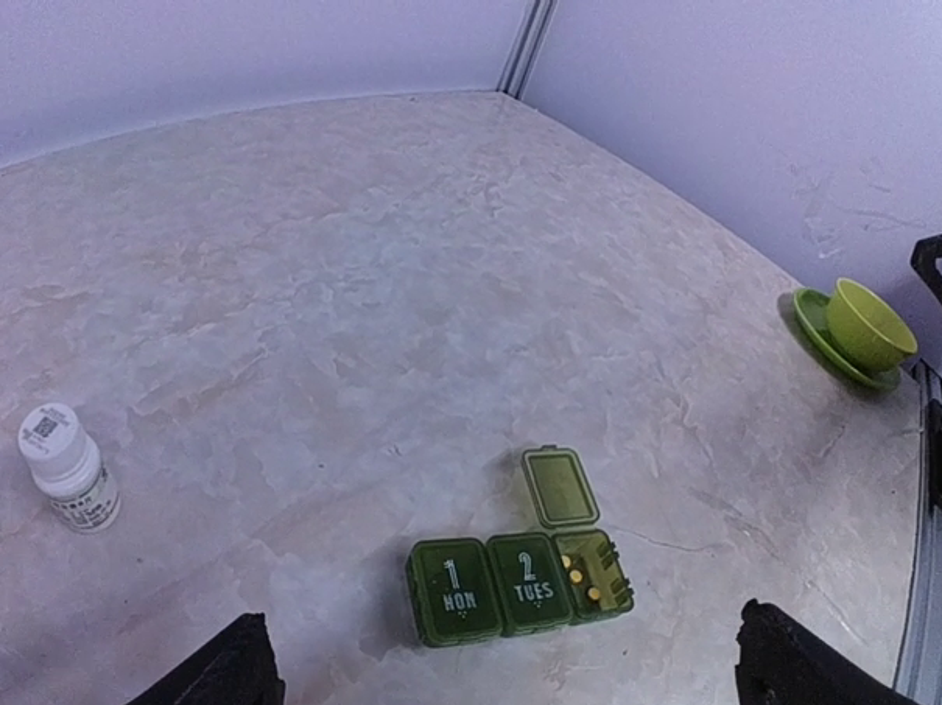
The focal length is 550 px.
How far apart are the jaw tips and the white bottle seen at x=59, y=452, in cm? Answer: approximately 15.8 centimeters
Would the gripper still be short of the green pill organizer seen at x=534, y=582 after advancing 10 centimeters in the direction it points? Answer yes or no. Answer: no
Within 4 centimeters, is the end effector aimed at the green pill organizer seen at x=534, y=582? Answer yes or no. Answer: no
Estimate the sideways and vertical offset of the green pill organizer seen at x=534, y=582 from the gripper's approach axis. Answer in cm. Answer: 1.2 centimeters right / 7.1 centimeters down
